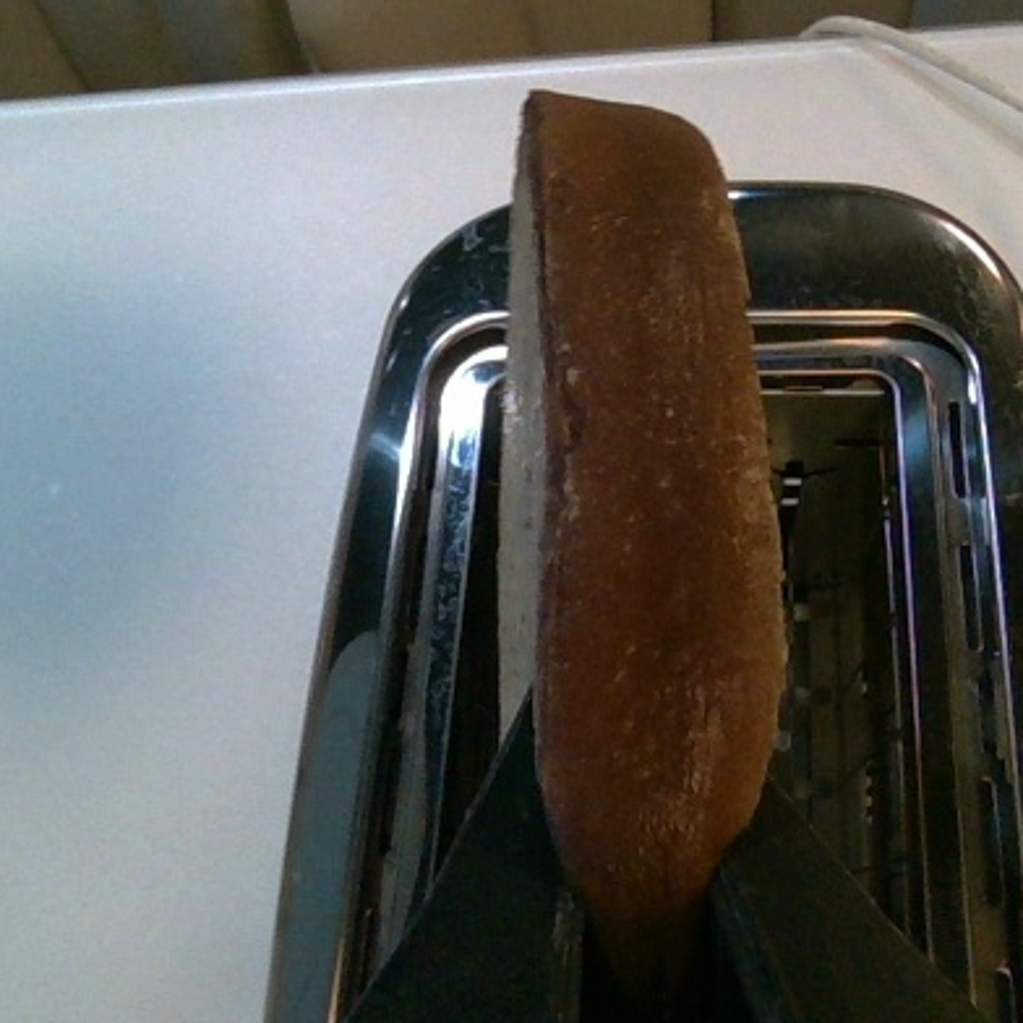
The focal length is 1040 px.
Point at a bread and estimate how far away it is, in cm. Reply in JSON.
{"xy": [643, 578], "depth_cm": 7.2}
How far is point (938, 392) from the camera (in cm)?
22.0
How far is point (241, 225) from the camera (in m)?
0.54
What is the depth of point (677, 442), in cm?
7.7
